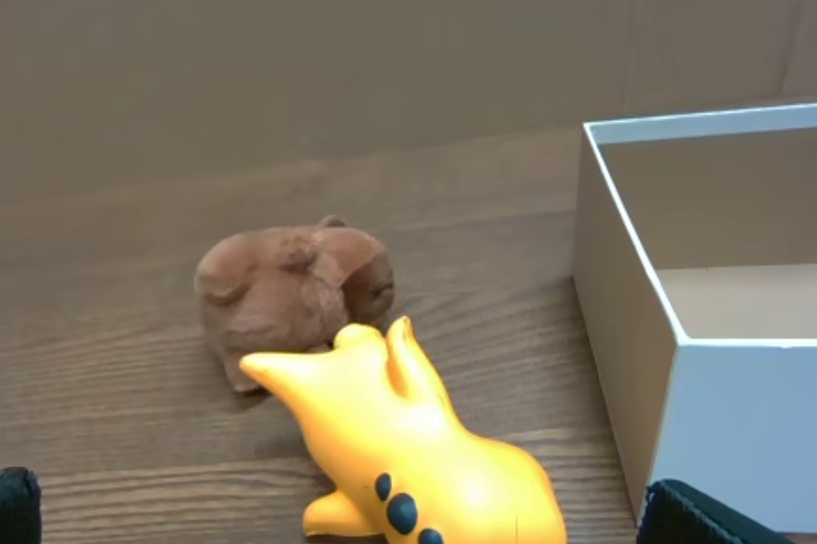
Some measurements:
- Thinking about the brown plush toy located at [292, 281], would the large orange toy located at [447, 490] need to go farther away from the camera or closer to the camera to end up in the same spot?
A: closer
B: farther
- B
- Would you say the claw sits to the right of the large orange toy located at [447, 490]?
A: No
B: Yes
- A
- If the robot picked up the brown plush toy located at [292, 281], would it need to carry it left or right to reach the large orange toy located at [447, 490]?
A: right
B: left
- A
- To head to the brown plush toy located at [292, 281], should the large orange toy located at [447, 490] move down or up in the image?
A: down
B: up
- B
